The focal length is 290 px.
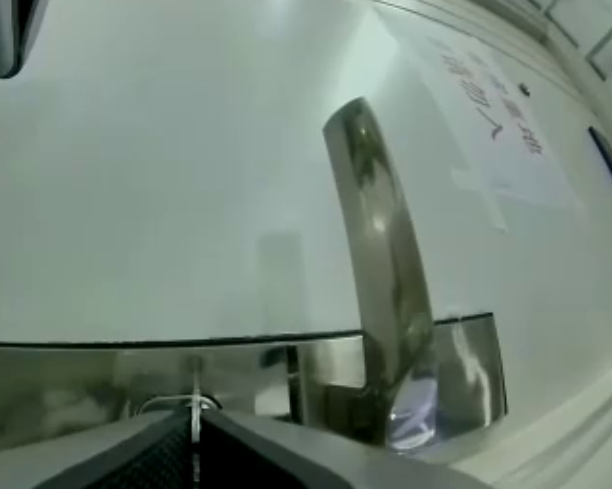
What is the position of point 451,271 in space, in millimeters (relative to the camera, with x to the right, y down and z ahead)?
(104, 17, 213)

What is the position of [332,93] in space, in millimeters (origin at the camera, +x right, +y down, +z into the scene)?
(28, -128, 247)

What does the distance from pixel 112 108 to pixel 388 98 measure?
0.237 metres

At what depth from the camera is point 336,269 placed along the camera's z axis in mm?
178

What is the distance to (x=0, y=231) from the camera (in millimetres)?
109

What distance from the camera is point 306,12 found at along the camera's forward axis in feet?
1.005

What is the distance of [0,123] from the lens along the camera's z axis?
5.22 inches

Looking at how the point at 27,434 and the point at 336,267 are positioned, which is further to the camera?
the point at 336,267

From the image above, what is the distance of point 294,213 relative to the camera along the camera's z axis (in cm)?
18.3

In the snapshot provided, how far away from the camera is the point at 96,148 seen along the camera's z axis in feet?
0.502

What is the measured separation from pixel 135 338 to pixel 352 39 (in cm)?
35.8

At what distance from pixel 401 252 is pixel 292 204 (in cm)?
9.4

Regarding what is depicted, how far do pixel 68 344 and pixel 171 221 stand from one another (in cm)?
8.9

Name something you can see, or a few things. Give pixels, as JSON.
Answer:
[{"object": "thin key", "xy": [194, 409]}]

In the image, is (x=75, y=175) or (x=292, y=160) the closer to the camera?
(x=75, y=175)

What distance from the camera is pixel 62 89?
0.162m

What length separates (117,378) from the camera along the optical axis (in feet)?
0.341

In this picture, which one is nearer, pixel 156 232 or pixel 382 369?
pixel 382 369
